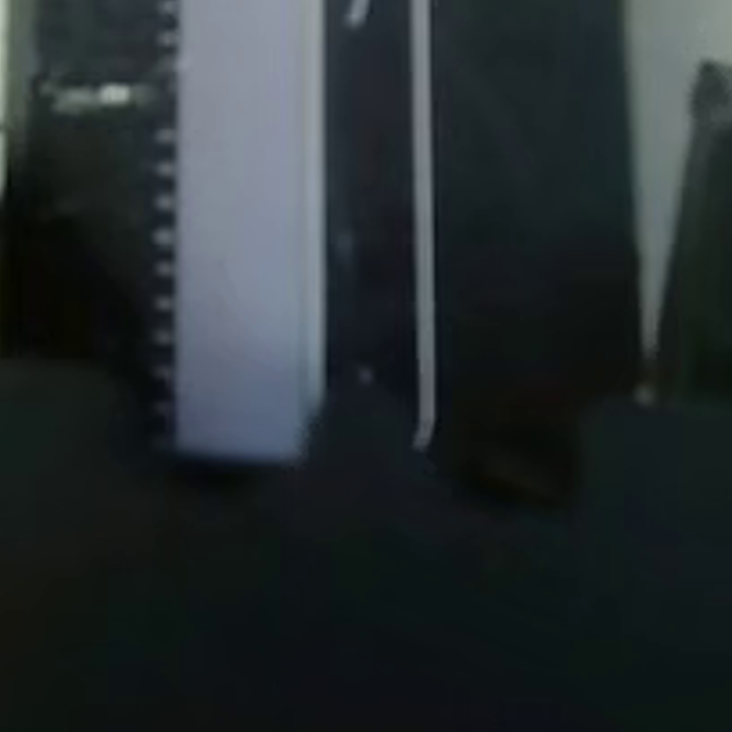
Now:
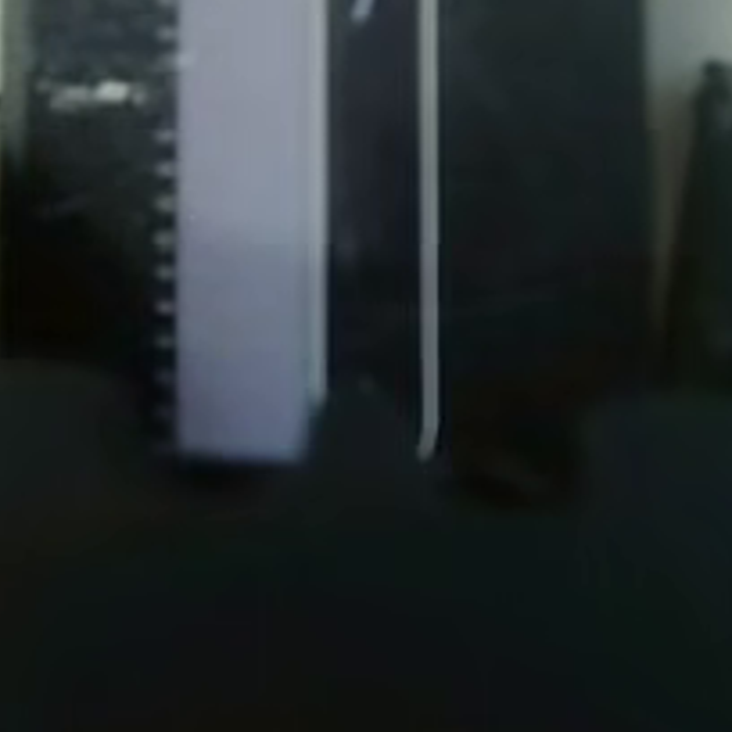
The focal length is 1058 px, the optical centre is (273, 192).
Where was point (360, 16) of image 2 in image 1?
moved
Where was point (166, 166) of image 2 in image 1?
moved
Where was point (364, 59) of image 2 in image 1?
moved
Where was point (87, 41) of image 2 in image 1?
moved
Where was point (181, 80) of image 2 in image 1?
moved
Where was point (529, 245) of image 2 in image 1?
moved
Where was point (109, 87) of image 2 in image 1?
moved
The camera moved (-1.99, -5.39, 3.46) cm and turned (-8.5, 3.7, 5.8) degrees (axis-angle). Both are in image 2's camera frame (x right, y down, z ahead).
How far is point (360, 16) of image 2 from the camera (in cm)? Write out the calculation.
Same point in image 1: it moved, so can't triangulate
Depth by eye ≈ 8.7 cm
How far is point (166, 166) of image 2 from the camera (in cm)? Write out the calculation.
Same point in image 1: it moved, so can't triangulate
Depth by eye ≈ 8.9 cm
